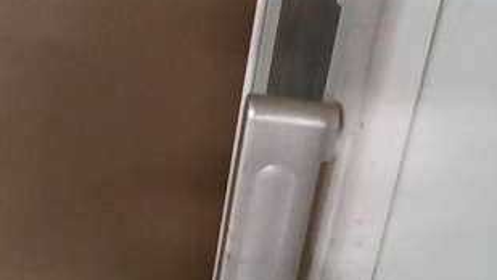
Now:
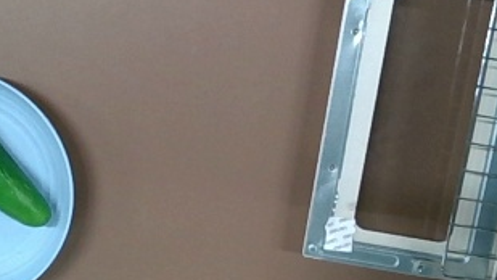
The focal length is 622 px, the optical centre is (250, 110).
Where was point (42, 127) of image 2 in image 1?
out of view
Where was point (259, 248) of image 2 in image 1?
out of view
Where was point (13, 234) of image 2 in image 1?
out of view
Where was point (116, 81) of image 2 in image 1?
out of view
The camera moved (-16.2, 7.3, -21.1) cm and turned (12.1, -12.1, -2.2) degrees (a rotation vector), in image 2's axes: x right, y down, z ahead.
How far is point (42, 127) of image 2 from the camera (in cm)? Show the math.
In image 1: out of view, so can't triangulate
Depth by eye: about 57.6 cm
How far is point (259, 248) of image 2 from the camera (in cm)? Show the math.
In image 1: out of view, so can't triangulate
Depth by eye: about 59.8 cm
